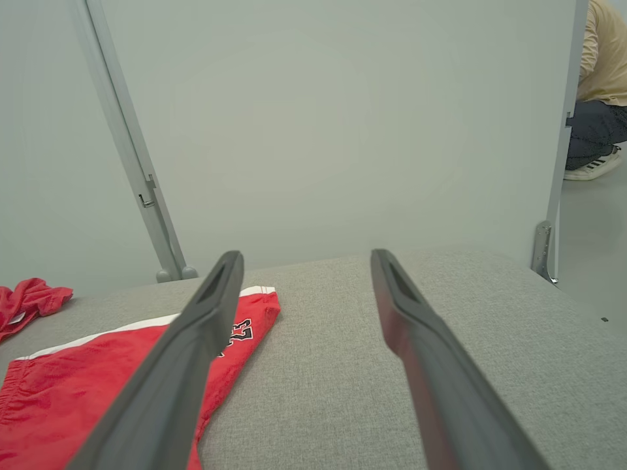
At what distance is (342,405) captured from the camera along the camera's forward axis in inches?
10.39

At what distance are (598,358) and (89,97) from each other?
0.905 m

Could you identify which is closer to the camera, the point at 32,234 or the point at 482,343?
the point at 482,343

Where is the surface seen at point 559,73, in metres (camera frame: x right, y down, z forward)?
(0.497, -0.327, 0.661)

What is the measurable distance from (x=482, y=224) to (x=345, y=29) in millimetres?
532

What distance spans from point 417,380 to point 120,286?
927 millimetres

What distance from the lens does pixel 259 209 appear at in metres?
0.762

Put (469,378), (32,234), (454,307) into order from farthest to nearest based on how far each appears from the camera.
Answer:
(32,234) > (454,307) > (469,378)

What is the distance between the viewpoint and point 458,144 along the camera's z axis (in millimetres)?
715

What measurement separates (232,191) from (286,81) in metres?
0.267

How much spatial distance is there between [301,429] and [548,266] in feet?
2.719

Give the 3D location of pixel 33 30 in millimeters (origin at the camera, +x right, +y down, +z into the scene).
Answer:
(-570, -419, 600)

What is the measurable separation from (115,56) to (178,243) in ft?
1.403

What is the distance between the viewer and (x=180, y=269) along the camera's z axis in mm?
817

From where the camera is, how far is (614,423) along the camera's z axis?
22.6 cm

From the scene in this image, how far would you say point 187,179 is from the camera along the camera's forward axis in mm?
730

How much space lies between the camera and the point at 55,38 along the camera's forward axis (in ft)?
1.997

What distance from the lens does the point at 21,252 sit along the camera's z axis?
77.3 cm

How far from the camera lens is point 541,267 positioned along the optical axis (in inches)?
32.69

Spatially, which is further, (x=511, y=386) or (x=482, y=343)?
(x=482, y=343)

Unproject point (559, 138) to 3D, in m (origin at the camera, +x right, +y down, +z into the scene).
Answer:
(0.531, -0.210, 0.713)

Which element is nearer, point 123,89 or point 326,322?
point 326,322

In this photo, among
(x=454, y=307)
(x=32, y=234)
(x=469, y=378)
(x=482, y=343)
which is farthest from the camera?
(x=32, y=234)
